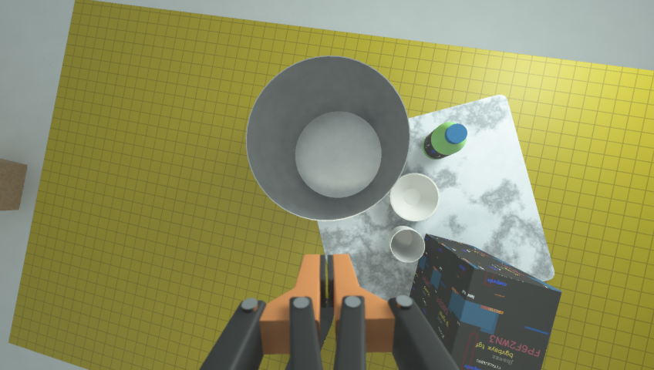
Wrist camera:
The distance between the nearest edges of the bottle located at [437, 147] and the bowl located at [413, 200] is 3.9 cm.
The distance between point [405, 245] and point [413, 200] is 9.2 cm.
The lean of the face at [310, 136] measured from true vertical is 90 degrees.
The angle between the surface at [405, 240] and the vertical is 90 degrees.
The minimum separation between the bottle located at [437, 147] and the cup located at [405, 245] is 13.9 cm.
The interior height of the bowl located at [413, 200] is 3.3 cm.
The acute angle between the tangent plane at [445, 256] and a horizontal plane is 90 degrees.
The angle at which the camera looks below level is 82 degrees.
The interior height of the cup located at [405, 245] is 8.3 cm.
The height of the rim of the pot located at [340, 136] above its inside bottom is 18.2 cm.
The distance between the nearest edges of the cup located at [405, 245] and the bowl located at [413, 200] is 1.2 cm.
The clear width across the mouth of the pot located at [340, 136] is 23.3 cm.
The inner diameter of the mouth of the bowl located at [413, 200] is 8.5 cm.
